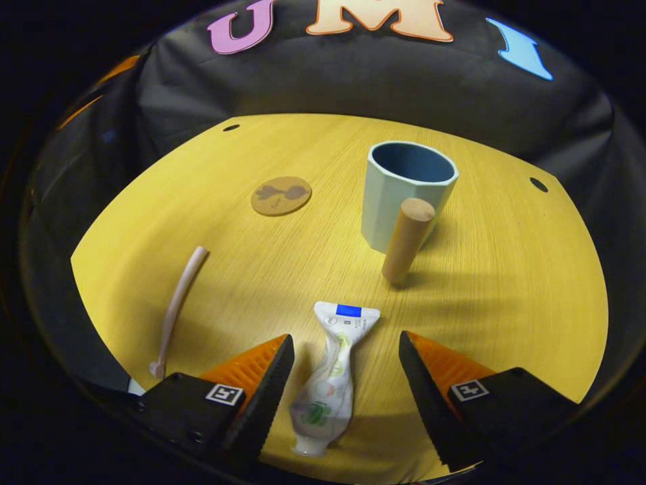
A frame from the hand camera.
Along the camera's viewing axis, the toothpaste near x=330, y=384 is 119 millimetres out.
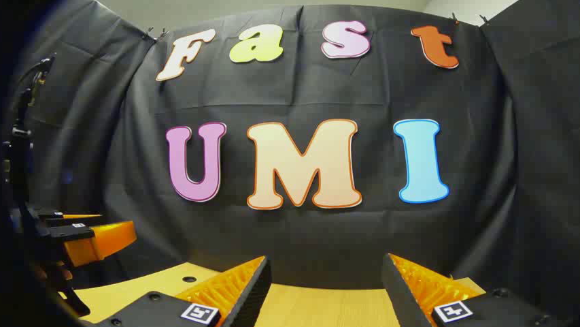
Along the camera's viewing axis, the spot at pixel x=213, y=259 is 715 millimetres out.
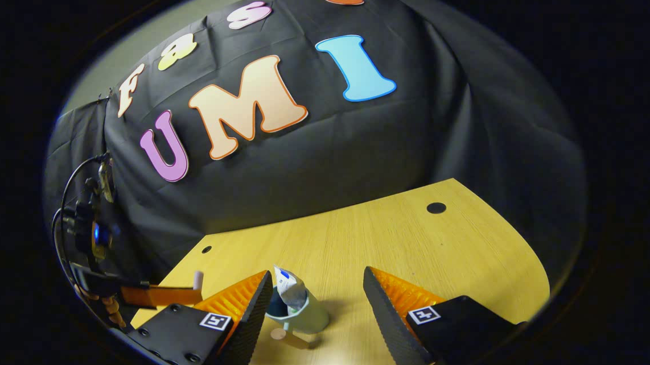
Along the camera's viewing axis, the cup near x=301, y=315 is 160 millimetres out.
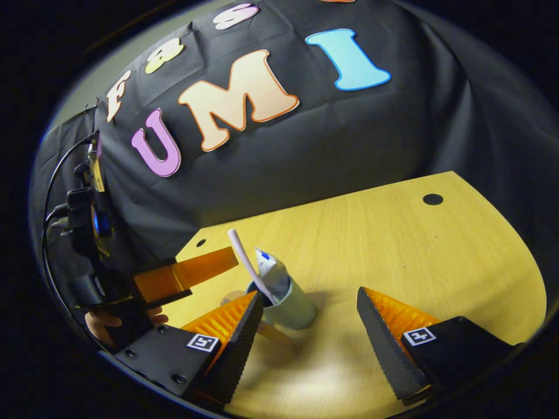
Along the camera's viewing axis, the spot at pixel x=329, y=147 is 509 millimetres out.
